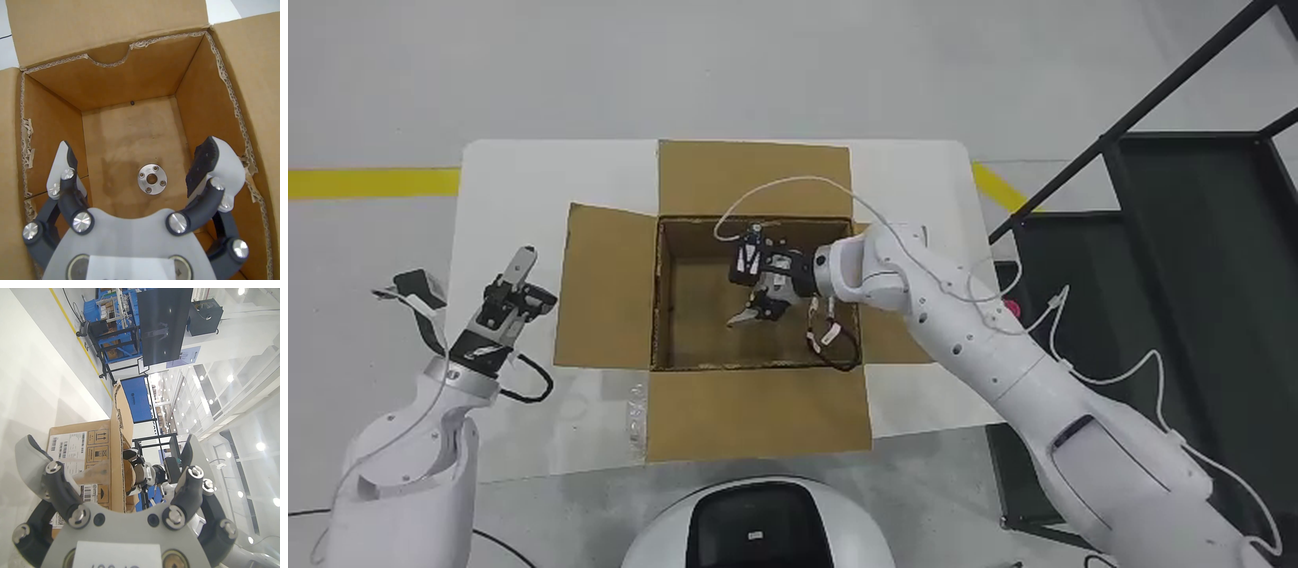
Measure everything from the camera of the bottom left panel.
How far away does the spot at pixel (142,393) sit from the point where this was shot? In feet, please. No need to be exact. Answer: 12
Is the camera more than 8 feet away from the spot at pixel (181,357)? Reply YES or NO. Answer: YES
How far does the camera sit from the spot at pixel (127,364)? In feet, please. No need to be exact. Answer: 11
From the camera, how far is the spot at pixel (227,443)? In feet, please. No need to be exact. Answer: 17
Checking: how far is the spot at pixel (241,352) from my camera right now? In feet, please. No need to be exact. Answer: 11
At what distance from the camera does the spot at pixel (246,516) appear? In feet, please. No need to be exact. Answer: 15
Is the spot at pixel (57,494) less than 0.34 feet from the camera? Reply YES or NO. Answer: YES
